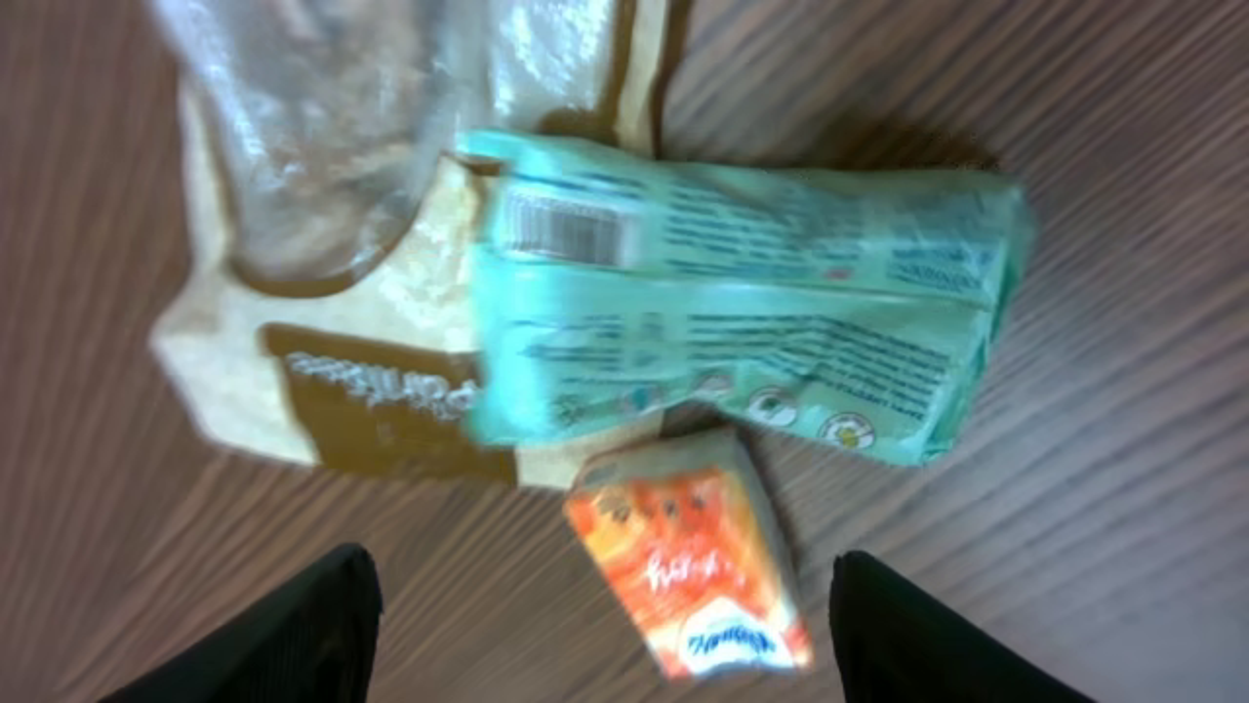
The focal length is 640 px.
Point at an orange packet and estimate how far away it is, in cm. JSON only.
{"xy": [666, 506], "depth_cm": 17.5}
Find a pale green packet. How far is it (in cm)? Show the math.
Location: (787, 295)
Endpoints: (475, 286), (1001, 313)
Apparent size = sqrt((1001 - 475)**2 + (313 - 286)**2) = 527 px
Physical size ~ 11.0 cm
Depth = focal length * physical size / apparent size = 640 * 11.0 / 527 = 13.4 cm
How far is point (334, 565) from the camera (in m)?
0.082
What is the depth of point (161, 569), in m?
0.272
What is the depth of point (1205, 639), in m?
0.187
